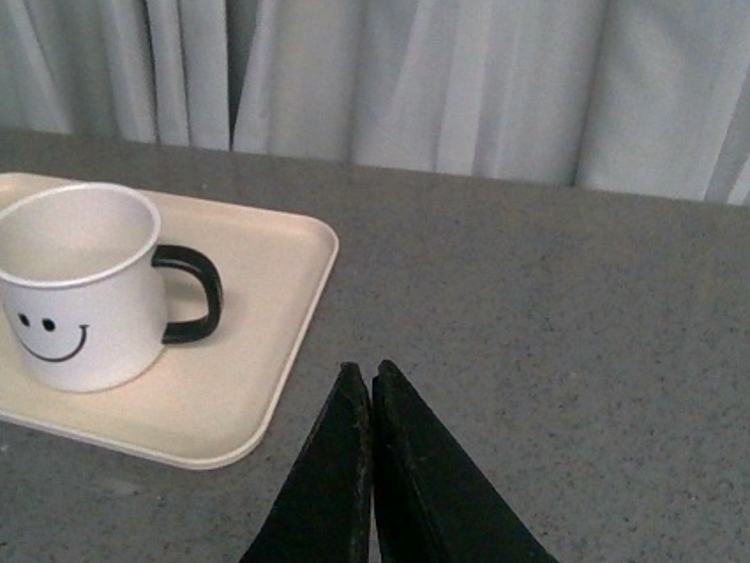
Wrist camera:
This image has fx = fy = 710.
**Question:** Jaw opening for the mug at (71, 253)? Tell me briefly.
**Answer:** Roughly 9.9 cm.

